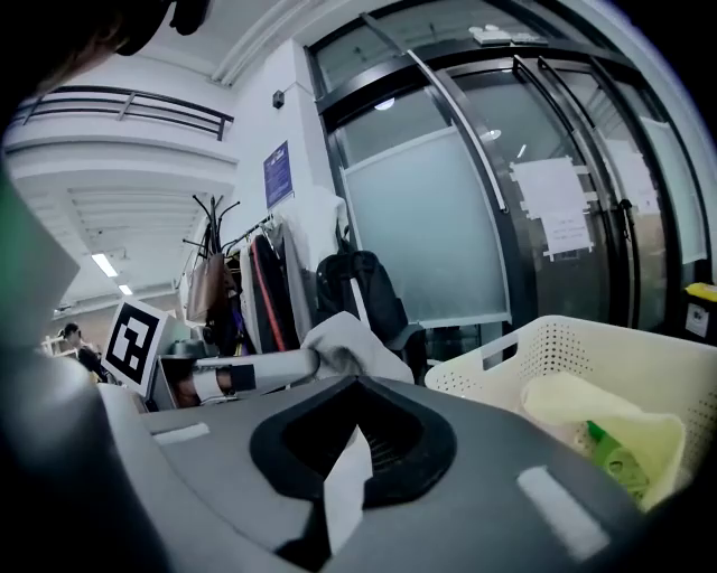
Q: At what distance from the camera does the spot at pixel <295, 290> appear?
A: The spot at pixel <295, 290> has a depth from the camera of 0.658 m.
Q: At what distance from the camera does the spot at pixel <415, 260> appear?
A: The spot at pixel <415, 260> has a depth from the camera of 1.045 m.
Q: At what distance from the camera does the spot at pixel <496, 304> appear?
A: The spot at pixel <496, 304> has a depth from the camera of 0.838 m.
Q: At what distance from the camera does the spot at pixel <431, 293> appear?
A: The spot at pixel <431, 293> has a depth from the camera of 1.024 m.
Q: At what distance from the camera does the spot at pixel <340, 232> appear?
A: The spot at pixel <340, 232> has a depth from the camera of 0.725 m.
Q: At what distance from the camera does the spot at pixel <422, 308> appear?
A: The spot at pixel <422, 308> has a depth from the camera of 1.065 m.
